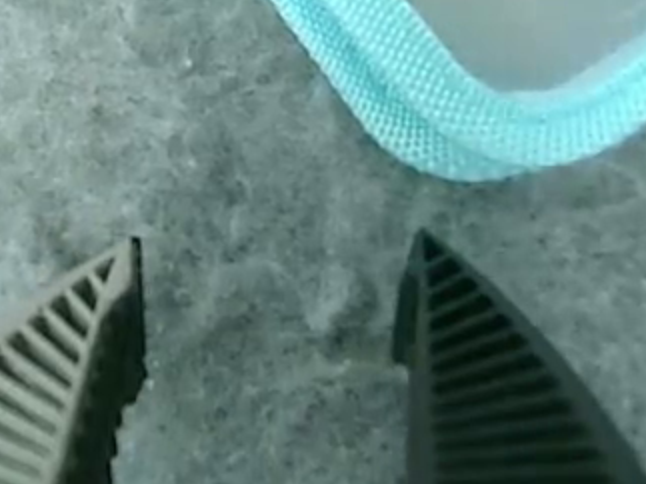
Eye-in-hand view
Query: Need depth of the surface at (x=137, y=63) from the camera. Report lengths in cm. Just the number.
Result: 14.4
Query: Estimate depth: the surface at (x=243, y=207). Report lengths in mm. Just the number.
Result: 142
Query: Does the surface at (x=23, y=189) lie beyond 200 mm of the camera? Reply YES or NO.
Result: NO
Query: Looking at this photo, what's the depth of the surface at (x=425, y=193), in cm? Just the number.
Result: 14.2
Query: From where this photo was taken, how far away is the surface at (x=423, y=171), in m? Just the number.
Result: 0.143
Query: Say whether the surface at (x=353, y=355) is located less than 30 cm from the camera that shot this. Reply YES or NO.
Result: YES
